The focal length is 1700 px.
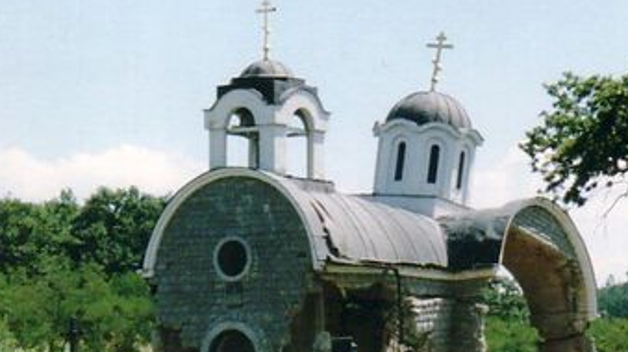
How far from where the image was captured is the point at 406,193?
36.2 metres

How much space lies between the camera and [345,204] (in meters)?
32.9

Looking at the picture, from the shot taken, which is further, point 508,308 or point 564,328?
point 508,308

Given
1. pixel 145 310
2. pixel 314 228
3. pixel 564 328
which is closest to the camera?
pixel 314 228

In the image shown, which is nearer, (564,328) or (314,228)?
(314,228)

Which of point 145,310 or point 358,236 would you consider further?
point 145,310

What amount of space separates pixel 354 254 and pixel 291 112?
361cm

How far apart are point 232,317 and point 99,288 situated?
35.6 m

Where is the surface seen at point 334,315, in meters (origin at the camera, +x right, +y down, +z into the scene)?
(0.40, 2.71, 32.86)

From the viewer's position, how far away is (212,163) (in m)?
33.4

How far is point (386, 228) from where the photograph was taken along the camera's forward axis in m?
33.0

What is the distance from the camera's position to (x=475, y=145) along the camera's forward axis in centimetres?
3789

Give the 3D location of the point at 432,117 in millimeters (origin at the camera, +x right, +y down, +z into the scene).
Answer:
(2554, -1256, 36669)

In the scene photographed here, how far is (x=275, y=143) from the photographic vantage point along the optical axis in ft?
108

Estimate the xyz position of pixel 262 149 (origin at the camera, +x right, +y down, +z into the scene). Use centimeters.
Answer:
(-101, -52, 3304)

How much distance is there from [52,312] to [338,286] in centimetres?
3263

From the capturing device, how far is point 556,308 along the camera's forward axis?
38771 millimetres

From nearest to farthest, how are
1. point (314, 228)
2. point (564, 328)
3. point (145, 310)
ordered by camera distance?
point (314, 228)
point (564, 328)
point (145, 310)

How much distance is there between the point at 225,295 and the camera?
3237 centimetres

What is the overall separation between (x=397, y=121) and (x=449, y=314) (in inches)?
181

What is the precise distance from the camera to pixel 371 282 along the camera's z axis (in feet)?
107

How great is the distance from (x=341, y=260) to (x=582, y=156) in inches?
389

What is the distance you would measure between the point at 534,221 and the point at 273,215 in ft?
24.1
